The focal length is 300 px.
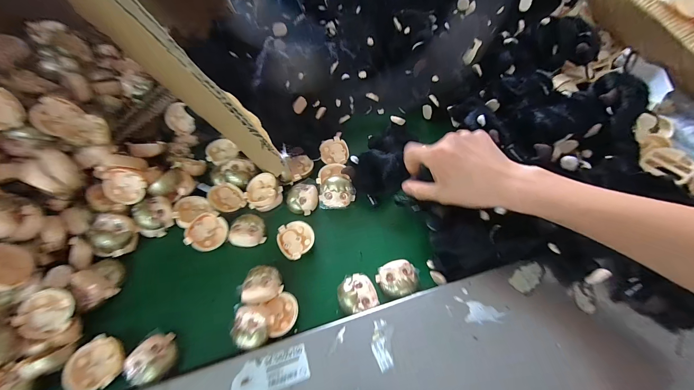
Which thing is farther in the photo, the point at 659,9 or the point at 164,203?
the point at 659,9

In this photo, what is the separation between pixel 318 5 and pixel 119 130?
433 millimetres

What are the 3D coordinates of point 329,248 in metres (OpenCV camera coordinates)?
(-0.024, 0.074, 0.416)

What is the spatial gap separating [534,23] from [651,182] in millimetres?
339

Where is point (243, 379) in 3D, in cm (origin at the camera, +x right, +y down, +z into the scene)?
(-10.3, 18.4, 30.1)

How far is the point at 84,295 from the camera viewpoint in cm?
34.3

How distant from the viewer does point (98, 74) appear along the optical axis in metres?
0.442

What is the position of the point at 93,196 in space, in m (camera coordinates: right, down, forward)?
(-0.329, 0.002, 0.391)

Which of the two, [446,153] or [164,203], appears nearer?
[446,153]

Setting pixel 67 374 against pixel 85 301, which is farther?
pixel 85 301

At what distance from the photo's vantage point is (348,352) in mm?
314

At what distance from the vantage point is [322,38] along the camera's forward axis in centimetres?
52.6

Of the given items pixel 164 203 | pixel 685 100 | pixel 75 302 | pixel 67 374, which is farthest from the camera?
pixel 685 100

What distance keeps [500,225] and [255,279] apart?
11.94 inches

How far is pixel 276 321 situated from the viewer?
341 millimetres

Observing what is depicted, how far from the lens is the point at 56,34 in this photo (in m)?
0.445

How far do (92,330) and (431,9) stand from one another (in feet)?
2.493

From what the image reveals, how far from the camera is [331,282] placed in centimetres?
38.9

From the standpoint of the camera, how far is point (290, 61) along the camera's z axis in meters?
0.470

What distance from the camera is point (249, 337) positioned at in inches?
12.68

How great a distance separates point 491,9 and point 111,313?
776 millimetres

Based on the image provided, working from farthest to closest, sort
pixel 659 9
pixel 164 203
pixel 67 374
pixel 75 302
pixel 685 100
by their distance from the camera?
pixel 685 100
pixel 659 9
pixel 164 203
pixel 75 302
pixel 67 374

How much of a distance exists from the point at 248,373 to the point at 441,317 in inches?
8.26
